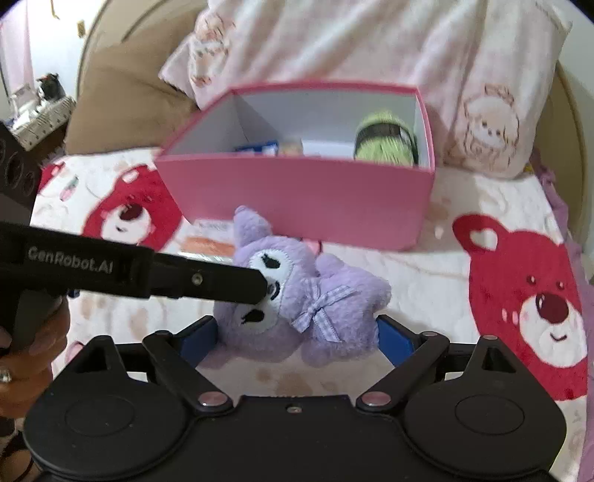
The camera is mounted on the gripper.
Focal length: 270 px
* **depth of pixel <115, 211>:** 38.9 cm
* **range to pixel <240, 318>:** 14.1 cm
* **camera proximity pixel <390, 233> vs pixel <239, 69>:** Pixel <390, 233>
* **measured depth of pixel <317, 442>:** 4.5 cm
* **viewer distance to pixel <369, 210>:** 23.9 cm
